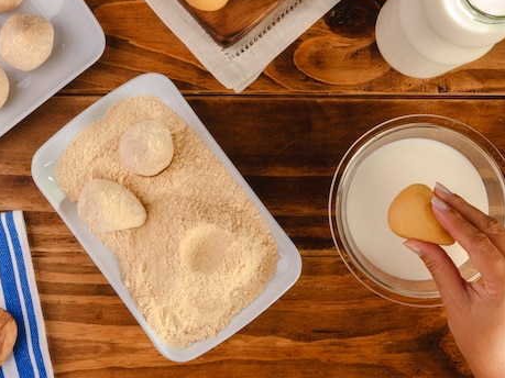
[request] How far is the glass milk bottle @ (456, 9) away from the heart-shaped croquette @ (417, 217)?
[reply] 17.9 cm
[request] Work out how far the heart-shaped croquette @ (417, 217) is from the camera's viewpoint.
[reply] 69.8 cm
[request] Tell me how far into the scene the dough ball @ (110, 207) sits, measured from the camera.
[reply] 74.5 cm
